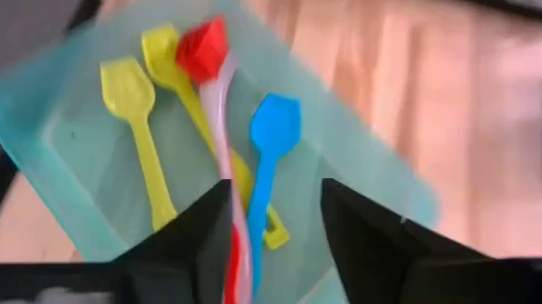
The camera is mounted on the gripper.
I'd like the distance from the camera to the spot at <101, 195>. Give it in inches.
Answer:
I'd estimate 9.6 in.
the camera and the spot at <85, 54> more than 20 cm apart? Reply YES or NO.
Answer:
YES.
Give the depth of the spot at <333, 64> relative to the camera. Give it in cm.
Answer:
Looks like 30.9 cm.
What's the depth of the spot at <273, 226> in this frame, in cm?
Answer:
I'd estimate 25.3 cm.
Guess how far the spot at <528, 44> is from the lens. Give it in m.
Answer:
Estimated at 0.351 m.
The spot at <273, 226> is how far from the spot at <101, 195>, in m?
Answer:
About 0.137 m apart.
